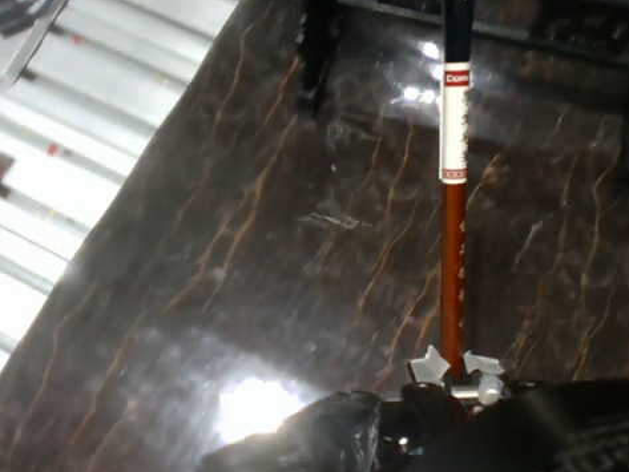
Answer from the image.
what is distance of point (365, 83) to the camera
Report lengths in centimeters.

The depth is 47.2 cm.

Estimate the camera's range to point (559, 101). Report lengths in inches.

I'd estimate 17.9 in.

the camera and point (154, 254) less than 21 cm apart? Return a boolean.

False

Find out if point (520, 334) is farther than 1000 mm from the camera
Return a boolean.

False

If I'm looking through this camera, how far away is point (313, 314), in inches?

Close to 16.4 in.

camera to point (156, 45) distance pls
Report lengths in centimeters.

The camera is 49.7 cm from point (156, 45).

